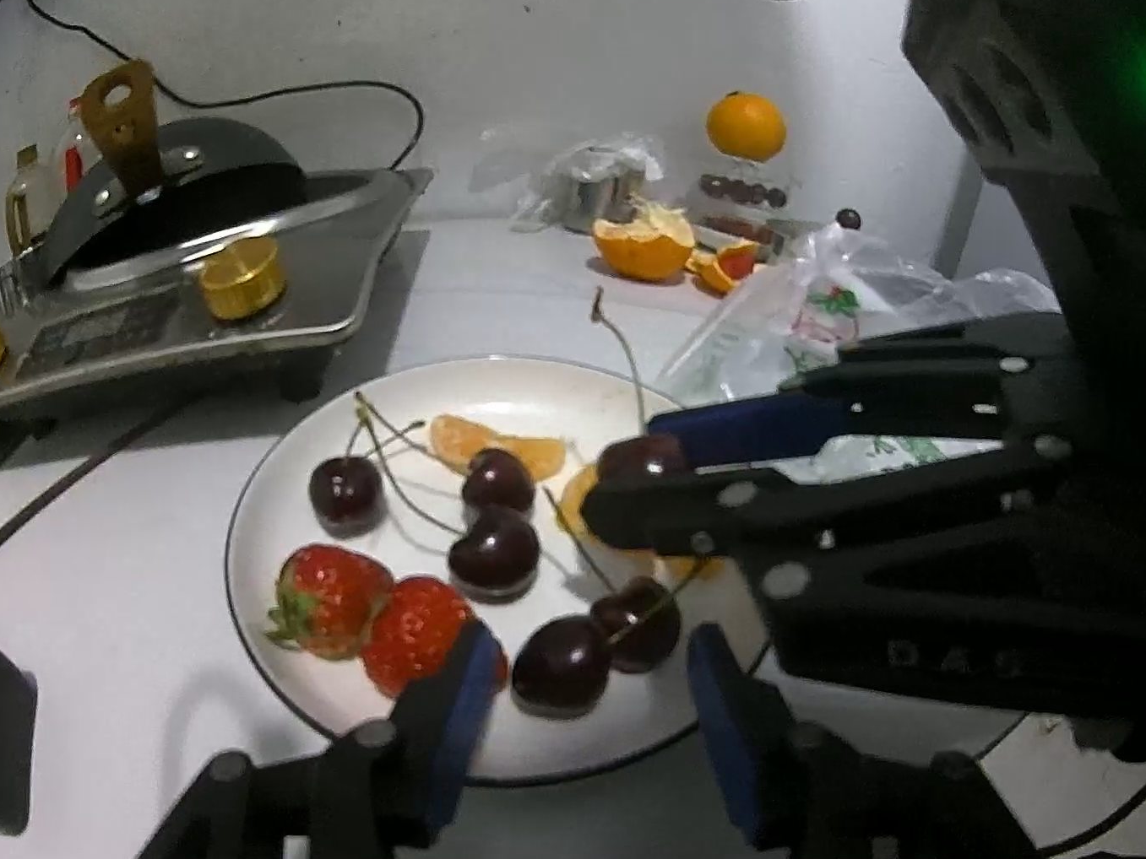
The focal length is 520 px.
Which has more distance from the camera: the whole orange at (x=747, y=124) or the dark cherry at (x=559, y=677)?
The whole orange
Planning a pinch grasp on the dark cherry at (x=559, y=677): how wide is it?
~2.5 cm
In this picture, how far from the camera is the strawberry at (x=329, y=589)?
~12.5 cm
